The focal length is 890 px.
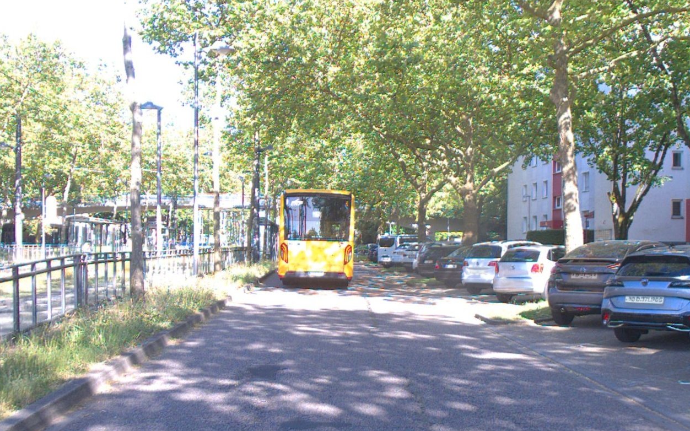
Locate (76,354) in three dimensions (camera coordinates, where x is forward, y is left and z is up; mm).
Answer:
(9644, 2924, -1439)

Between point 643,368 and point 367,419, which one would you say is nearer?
point 367,419

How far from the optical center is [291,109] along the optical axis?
119ft

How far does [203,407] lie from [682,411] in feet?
14.5

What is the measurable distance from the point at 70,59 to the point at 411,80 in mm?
18702

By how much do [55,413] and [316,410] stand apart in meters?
2.29

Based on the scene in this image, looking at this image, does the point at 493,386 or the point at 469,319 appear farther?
the point at 469,319

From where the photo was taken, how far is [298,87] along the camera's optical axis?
117 feet

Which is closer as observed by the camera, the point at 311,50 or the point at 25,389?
the point at 25,389

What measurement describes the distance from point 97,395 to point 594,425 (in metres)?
4.66

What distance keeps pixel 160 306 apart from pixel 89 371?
6.32 meters

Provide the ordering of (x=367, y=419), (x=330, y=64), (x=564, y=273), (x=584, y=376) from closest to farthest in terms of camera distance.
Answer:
(x=367, y=419) → (x=584, y=376) → (x=564, y=273) → (x=330, y=64)

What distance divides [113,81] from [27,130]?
5679mm

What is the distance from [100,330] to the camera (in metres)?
12.0

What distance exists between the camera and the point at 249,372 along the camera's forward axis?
34.6ft

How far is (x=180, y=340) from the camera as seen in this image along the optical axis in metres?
13.3

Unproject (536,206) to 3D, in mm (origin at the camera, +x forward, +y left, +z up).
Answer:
(77957, -16715, 768)

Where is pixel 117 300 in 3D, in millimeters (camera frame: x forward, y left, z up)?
(14574, 3749, -1339)

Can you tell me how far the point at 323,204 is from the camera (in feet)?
96.8

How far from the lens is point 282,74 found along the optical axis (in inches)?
1242

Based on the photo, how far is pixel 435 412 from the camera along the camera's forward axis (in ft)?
26.9

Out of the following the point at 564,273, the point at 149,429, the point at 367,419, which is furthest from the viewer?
the point at 564,273

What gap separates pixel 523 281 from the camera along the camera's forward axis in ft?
74.9
